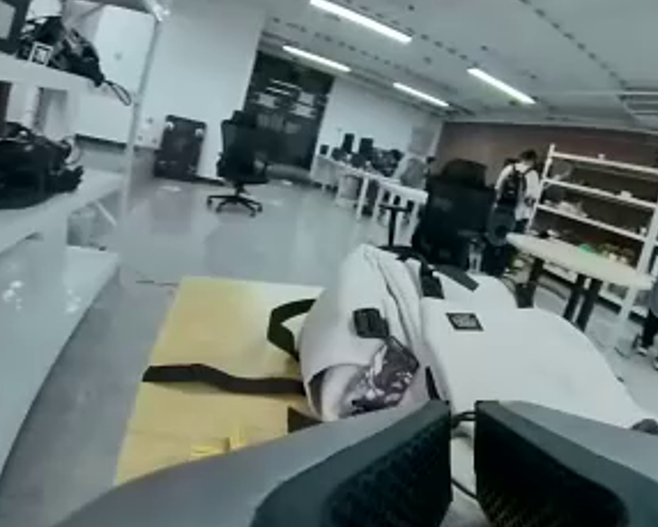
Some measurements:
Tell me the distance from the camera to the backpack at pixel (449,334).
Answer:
0.36 meters
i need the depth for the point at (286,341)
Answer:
0.42 meters
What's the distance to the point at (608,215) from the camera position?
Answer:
3.49 meters
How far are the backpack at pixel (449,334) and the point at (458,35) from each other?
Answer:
4.66 meters
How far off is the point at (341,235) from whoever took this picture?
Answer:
4.11 meters
